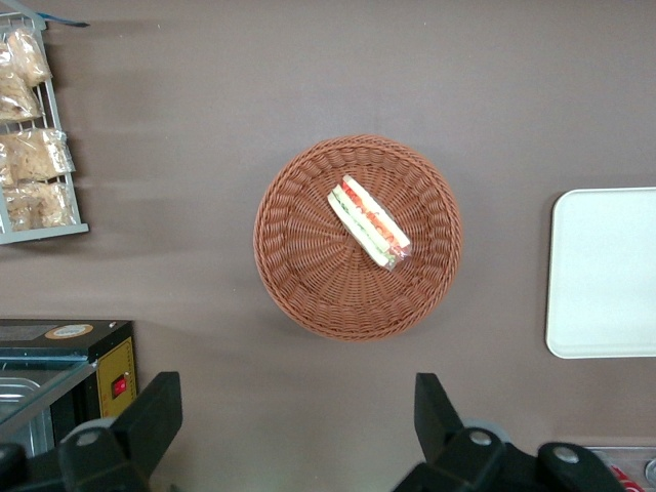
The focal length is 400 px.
- The cream tray at pixel [605, 271] is how far from the camera (mm)? A rough figure will do. Format: JSON
- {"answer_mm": 609}
- The sandwich at pixel [369, 221] is how far from the camera (mm)? A rough figure will do. Format: JSON
- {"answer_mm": 509}
- The round brown basket at pixel [298, 297] is how far from the camera (mm)? A rough figure will do. Format: JSON
- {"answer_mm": 602}
- The spot at pixel [197, 280] is how far from the camera (mm)? A rough figure will do. Format: JSON
- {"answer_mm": 633}
- The spot at pixel [429, 237] is how far from the camera (mm)? A rough figure will do. Format: JSON
- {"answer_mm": 593}
- The spot at pixel [540, 391] is how far from the camera (mm)? A rough figure will do. Format: JSON
- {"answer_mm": 644}
- Please compute the straight-line distance between the cream tray at pixel [605, 271] and the round brown basket at pixel [298, 297]. (in mm) A rough figure will do. Format: JSON
- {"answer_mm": 473}
